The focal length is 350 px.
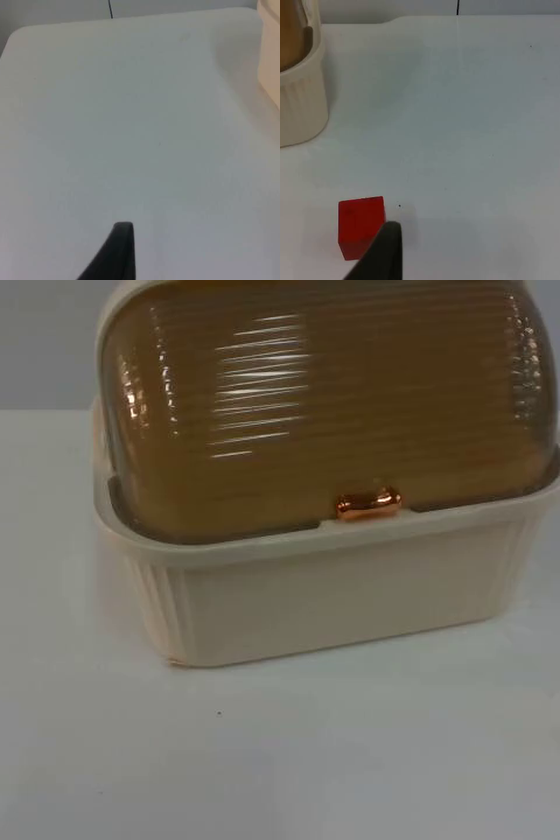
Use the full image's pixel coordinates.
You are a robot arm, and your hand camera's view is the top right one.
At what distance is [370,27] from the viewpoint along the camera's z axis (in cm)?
73.0

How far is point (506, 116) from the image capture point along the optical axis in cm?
55.2

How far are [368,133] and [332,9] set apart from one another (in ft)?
1.172

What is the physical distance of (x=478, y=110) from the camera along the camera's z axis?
562 mm

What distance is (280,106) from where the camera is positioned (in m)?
0.444

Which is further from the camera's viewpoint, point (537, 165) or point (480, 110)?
point (480, 110)

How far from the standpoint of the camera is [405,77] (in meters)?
0.619

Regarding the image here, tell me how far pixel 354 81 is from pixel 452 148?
22.0 cm

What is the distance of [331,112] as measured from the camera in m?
0.558

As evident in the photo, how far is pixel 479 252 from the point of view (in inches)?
15.84

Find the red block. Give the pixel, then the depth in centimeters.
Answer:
(360, 226), 36.7 centimeters

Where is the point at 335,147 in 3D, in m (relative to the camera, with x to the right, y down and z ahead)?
(-0.122, 0.010, 0.508)

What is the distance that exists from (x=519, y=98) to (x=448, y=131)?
0.140 m

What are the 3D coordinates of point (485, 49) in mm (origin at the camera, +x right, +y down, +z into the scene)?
(123, -170, 676)

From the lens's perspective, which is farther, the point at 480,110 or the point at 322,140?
the point at 480,110

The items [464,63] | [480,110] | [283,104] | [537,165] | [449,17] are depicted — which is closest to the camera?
[283,104]

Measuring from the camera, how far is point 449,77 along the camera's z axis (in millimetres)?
619

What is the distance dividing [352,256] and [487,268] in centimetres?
14.9
